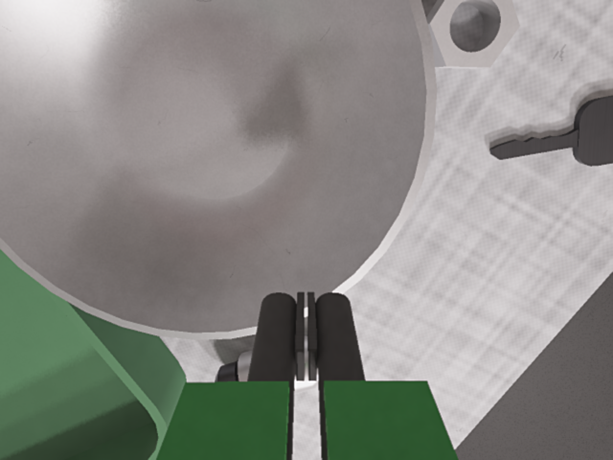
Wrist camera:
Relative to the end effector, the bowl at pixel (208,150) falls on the left.
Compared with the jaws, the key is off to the right.
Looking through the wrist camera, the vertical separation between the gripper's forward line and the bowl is 3.2cm up.
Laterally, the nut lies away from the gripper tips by 6.3cm to the right.
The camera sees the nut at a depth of 13.4cm.
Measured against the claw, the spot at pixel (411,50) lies right.
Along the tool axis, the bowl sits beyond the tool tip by 5.8cm.
